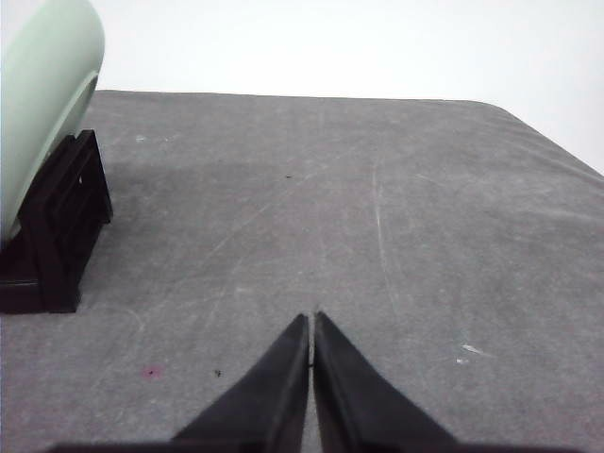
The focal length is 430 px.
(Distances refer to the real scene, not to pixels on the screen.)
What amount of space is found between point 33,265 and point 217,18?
0.492 m

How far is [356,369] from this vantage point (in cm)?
8.9

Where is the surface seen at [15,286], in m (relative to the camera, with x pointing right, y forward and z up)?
(-0.180, 0.262, -0.037)

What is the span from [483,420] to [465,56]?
1.969 ft

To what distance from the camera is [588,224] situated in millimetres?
417

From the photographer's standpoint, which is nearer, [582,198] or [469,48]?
[582,198]

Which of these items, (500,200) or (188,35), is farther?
(188,35)

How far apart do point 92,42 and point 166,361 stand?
0.190m

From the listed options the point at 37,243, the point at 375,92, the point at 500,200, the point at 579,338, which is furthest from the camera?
the point at 375,92

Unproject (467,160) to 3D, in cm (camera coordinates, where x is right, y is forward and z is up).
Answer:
(19.4, 52.7, 8.0)

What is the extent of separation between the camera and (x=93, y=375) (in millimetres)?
239

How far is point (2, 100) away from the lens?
7.51 inches

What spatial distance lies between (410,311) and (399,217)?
127mm

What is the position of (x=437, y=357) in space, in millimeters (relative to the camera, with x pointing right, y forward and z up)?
(79, 266, -82)

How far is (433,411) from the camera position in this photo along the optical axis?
23.5cm

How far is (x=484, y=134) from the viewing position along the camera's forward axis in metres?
0.615

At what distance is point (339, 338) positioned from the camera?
0.103 metres

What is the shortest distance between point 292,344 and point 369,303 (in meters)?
0.209

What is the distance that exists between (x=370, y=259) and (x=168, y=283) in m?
0.156

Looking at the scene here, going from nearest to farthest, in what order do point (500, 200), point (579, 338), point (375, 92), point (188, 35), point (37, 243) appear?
point (37, 243), point (579, 338), point (500, 200), point (188, 35), point (375, 92)

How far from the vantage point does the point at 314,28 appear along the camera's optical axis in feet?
2.106

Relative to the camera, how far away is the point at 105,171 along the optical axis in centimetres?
43.9
